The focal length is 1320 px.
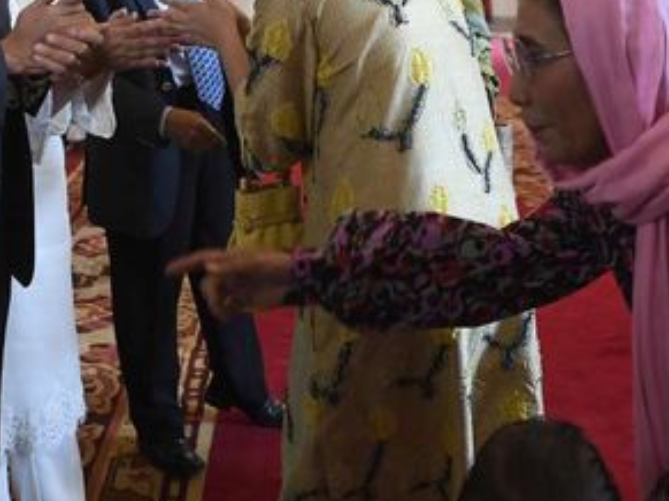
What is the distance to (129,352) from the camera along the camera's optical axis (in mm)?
3277

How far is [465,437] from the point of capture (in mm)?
2080

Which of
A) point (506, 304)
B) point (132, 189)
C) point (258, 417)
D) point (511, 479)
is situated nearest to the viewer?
point (511, 479)

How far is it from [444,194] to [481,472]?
81 centimetres

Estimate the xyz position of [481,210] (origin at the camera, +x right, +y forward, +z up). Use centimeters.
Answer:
(23, 210, 6)

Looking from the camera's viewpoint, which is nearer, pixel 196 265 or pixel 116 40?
pixel 196 265

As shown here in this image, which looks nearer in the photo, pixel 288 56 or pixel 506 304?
pixel 506 304

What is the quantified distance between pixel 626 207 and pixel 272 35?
0.79 m

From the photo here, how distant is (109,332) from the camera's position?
4511 mm

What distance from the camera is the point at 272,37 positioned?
1945mm

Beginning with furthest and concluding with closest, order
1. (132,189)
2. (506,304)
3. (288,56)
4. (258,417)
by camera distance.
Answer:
1. (258,417)
2. (132,189)
3. (288,56)
4. (506,304)

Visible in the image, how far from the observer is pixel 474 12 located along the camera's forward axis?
2.22 meters

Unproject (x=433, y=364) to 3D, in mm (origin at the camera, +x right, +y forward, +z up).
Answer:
(155, 2067, -178)

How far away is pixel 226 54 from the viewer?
2058mm

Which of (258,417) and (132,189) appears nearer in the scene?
(132,189)

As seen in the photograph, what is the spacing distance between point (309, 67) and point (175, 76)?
3.88 feet

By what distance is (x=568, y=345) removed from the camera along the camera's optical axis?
4.48 meters

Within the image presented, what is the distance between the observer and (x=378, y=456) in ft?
6.84

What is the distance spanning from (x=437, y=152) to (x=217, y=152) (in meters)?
1.38

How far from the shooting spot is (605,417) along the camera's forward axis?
12.5 feet

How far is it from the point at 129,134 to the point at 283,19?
1.12 m

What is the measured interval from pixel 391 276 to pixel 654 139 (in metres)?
0.36

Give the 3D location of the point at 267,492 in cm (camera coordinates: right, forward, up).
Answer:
(-16, 327, -60)
